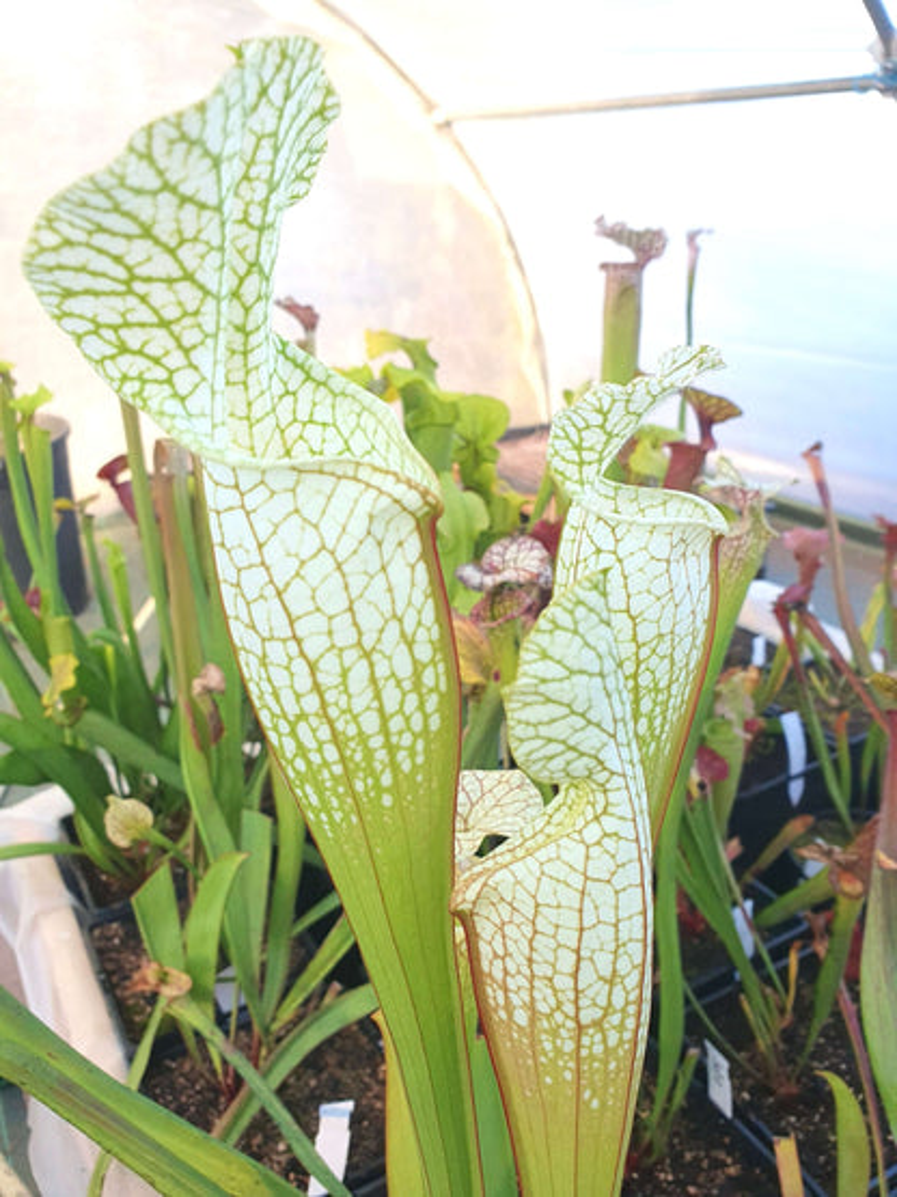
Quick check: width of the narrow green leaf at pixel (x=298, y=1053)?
0.016 m
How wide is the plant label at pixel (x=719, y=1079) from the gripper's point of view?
0.013 m
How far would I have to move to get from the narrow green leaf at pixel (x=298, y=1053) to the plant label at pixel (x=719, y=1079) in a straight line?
0.252 m
